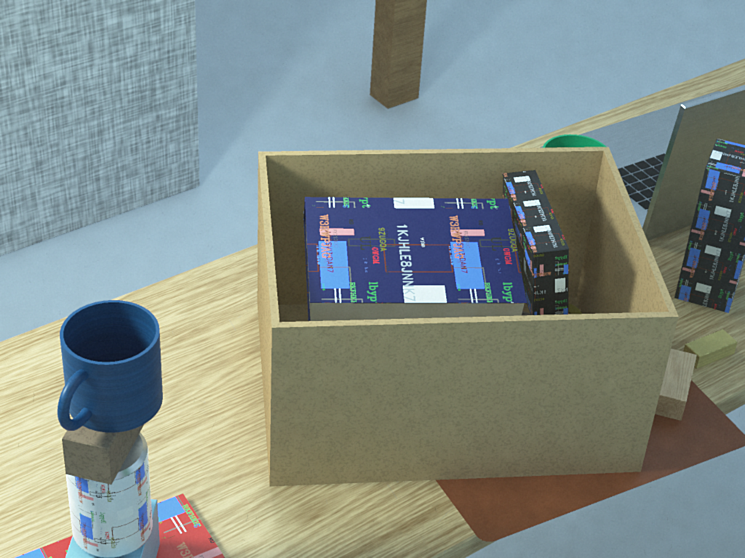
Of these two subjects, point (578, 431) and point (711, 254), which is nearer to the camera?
point (578, 431)

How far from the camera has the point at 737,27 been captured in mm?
3856

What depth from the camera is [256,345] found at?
1695 millimetres

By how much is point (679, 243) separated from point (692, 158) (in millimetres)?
130

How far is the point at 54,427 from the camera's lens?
1573 millimetres

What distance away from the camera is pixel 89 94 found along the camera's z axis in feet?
9.334

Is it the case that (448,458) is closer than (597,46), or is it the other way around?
(448,458)

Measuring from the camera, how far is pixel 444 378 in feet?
4.761

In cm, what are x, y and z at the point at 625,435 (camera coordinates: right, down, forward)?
(26.6, 16.5, 153.1)

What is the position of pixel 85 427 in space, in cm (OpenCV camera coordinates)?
(-24.7, 12.8, 125.3)

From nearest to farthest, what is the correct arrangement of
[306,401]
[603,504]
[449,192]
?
[306,401]
[449,192]
[603,504]

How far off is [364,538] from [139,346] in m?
0.340

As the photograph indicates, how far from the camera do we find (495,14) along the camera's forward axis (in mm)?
3843

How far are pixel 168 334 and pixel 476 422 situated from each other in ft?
1.348

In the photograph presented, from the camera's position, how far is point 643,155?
2033mm

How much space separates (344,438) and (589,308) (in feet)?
1.303

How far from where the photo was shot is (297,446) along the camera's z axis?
1490 mm
